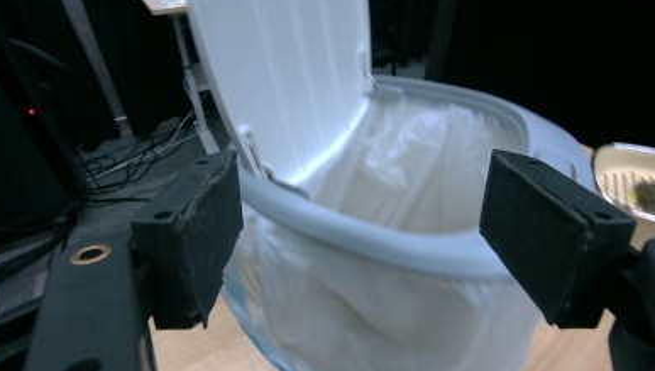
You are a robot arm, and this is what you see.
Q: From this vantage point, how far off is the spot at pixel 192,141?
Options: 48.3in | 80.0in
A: 80.0in
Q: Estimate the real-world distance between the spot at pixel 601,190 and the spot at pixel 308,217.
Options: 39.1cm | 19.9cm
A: 39.1cm
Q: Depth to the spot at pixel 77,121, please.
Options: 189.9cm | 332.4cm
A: 189.9cm
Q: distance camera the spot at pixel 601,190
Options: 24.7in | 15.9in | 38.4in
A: 15.9in
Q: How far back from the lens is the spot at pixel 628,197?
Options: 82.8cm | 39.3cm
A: 39.3cm
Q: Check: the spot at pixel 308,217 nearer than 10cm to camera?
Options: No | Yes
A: No
